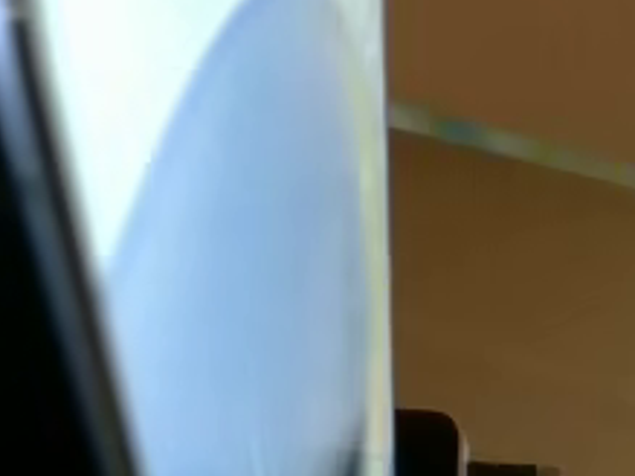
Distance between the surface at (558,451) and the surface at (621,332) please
Around 0.138 metres.

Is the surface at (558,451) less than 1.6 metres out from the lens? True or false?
True.

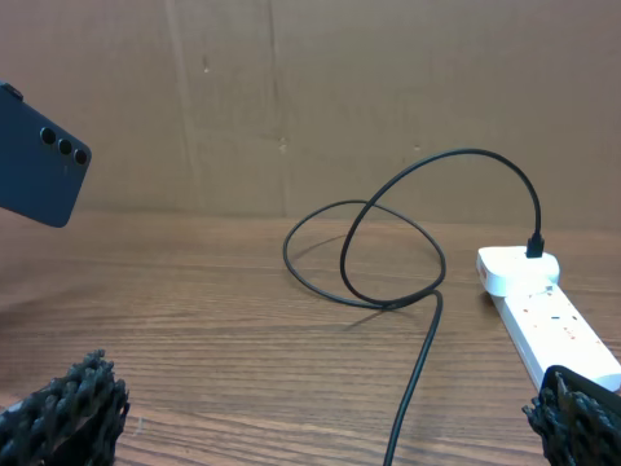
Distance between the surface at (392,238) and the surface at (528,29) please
Around 0.307 metres.

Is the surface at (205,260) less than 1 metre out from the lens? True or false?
True.

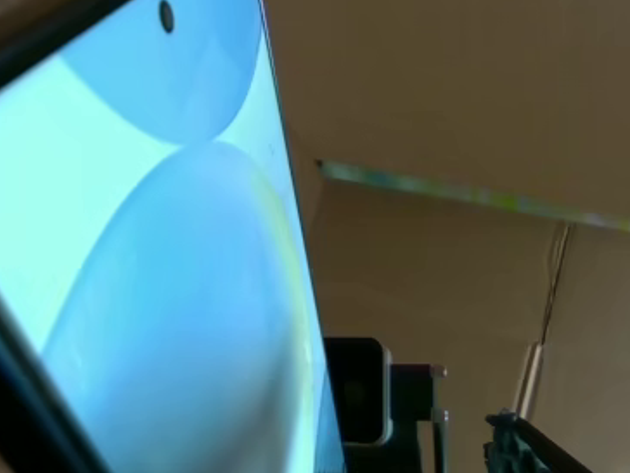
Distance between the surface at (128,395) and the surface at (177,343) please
Around 0.011 metres.

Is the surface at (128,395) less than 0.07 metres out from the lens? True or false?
True.

